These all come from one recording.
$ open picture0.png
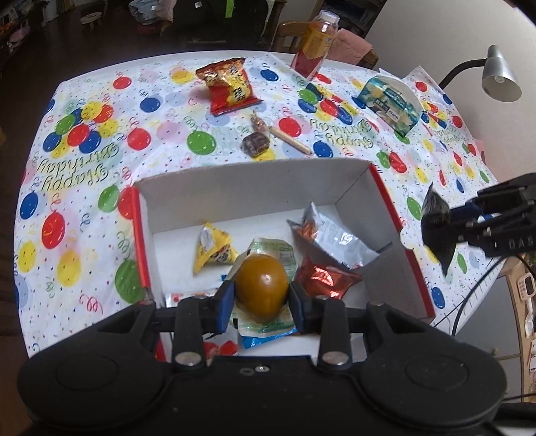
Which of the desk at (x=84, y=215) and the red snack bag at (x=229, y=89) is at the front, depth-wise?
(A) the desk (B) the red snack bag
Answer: A
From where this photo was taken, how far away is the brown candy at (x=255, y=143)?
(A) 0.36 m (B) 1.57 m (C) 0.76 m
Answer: A
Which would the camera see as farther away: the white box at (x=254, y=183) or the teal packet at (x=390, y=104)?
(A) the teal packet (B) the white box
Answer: A
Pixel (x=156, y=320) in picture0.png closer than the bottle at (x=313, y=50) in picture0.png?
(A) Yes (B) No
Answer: A
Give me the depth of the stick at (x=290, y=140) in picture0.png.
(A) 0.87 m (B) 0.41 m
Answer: B
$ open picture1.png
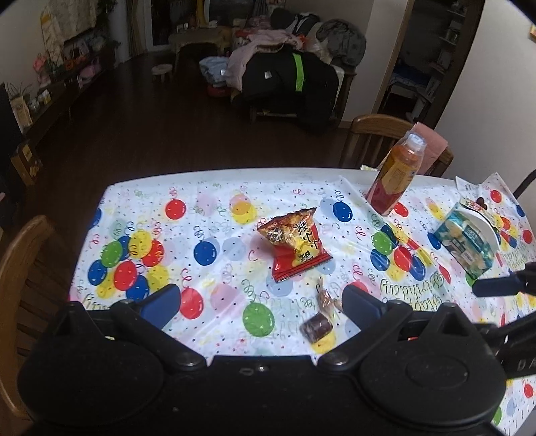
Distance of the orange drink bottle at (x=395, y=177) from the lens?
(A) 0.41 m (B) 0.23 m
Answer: A
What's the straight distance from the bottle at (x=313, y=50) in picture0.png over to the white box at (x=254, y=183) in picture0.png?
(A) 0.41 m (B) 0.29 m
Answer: A
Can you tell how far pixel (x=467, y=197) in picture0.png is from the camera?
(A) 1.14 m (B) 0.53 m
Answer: B
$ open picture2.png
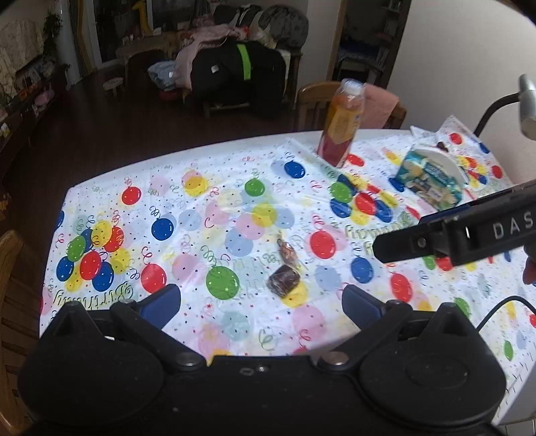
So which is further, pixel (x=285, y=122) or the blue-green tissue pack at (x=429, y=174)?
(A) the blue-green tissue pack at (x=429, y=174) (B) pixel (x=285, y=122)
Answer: B
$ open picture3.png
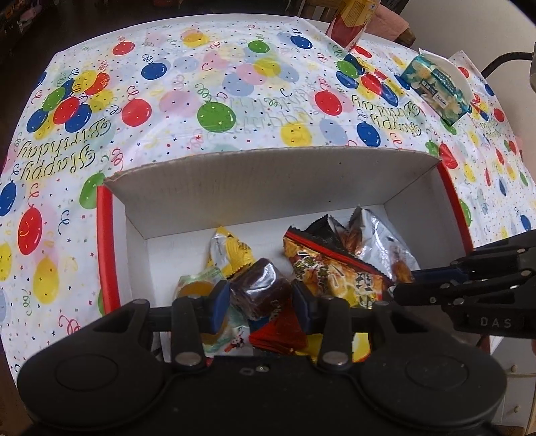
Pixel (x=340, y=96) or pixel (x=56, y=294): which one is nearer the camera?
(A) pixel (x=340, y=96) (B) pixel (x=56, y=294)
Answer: B
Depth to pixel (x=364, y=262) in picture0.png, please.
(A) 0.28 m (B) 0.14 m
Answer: A
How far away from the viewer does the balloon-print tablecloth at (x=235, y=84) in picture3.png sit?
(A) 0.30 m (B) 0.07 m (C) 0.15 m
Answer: A
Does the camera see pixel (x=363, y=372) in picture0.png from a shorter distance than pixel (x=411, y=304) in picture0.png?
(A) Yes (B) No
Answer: A
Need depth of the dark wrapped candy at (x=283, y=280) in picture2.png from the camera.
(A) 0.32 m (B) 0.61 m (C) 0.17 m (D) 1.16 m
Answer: A
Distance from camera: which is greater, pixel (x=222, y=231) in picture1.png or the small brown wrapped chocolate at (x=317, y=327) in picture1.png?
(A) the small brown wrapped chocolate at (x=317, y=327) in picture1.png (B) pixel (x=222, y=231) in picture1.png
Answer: B
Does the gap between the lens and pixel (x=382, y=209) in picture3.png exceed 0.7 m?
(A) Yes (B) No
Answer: B
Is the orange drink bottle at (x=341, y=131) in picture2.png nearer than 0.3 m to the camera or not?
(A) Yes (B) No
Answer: B
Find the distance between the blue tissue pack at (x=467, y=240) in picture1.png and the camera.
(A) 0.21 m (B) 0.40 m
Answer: B
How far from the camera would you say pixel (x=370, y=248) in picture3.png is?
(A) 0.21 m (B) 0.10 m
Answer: A
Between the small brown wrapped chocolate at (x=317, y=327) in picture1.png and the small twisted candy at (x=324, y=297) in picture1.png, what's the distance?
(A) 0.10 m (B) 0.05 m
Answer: B
